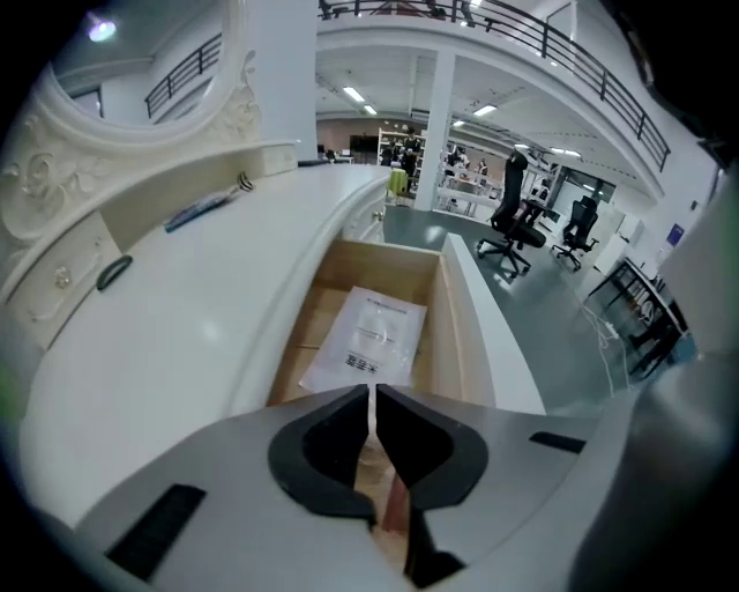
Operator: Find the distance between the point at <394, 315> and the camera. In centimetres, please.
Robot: 23.3
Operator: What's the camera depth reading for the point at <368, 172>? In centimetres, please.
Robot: 38.4
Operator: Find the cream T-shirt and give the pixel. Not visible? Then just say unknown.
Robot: unknown
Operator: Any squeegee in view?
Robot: No.
